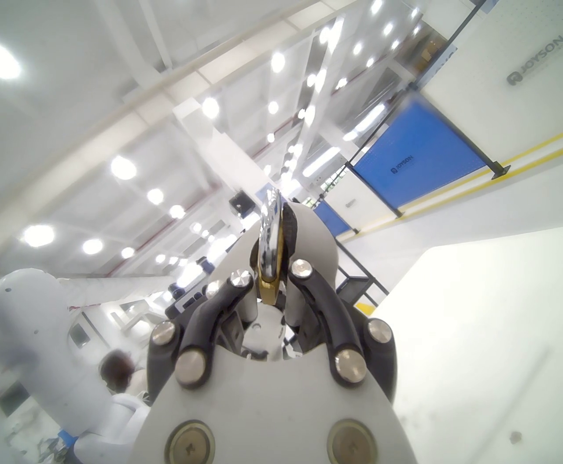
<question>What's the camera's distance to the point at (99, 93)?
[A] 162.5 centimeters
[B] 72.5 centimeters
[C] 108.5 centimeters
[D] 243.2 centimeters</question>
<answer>D</answer>
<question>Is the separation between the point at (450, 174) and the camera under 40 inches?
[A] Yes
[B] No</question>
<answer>B</answer>
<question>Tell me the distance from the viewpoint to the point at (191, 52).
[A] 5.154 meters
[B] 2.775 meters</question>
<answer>B</answer>
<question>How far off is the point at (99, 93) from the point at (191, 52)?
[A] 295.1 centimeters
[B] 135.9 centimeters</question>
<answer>B</answer>
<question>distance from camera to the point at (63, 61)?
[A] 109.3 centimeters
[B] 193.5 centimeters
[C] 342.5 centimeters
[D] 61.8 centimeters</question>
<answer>B</answer>
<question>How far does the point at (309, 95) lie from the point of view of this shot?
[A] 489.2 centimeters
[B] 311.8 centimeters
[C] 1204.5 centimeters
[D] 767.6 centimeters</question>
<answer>A</answer>
